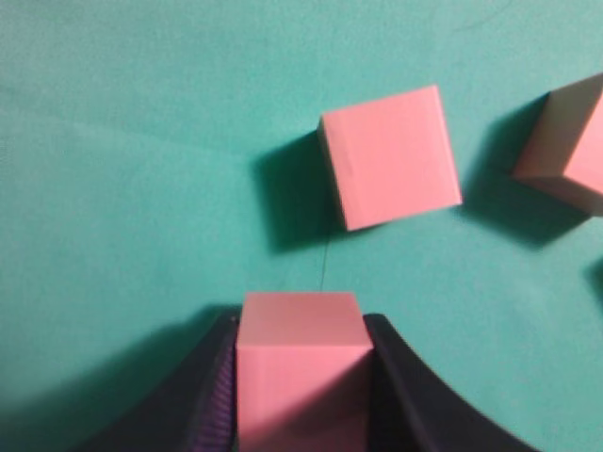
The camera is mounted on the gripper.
Looking at pixel (545,432) and the cube seen at (300,362), the one further back is pixel (545,432).
From pixel (537,65) to the cube seen at (300,362) it is 11.7cm.
From the viewpoint of this photo, pixel (98,233) is 14.8cm away.
The distance from the camera to pixel (403,63) is 14.6cm.
From the viewpoint of this photo, pixel (537,65) is 14.6cm away.
As the crow flies, pixel (403,63) to pixel (349,143) is 4.7cm.
